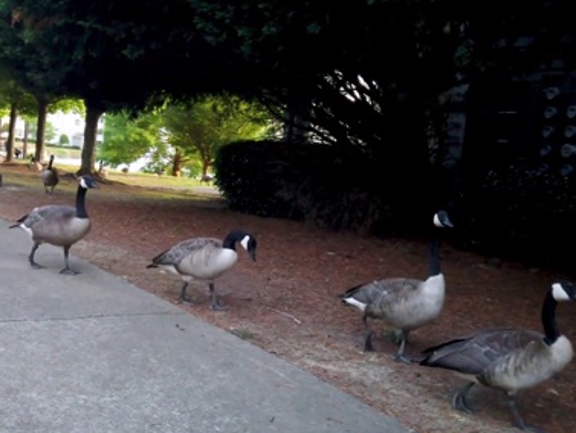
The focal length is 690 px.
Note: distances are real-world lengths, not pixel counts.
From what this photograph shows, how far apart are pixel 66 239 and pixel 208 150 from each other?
27.1m

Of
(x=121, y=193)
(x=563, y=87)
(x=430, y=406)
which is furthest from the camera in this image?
(x=121, y=193)

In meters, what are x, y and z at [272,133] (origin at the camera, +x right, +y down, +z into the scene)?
(-0.37, -1.94, 16.25)

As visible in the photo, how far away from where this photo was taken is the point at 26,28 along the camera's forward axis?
11.6 meters

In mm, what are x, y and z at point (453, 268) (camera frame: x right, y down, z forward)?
(2297, 728, 9689)

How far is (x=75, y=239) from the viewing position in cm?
732

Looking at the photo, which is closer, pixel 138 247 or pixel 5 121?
pixel 138 247

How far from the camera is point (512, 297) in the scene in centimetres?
824

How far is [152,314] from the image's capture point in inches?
241

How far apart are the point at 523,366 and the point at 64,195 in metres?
13.8

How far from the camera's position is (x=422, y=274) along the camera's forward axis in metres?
9.14

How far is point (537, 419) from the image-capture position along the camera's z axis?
15.8 ft

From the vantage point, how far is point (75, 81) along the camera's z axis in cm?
1333

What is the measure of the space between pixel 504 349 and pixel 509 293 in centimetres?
418

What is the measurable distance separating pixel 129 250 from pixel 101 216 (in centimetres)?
354

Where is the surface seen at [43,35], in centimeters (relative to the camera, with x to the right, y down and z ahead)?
(-410, -302, 1141)

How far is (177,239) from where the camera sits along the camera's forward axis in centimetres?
1069

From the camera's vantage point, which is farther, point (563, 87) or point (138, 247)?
point (563, 87)

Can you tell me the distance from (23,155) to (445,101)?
4042 cm

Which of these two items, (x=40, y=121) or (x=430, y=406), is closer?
(x=430, y=406)

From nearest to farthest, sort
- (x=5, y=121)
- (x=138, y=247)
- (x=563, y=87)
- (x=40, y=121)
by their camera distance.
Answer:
(x=138, y=247) → (x=563, y=87) → (x=40, y=121) → (x=5, y=121)

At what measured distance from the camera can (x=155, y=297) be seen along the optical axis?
6849mm

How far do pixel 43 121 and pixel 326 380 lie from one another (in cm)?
2843
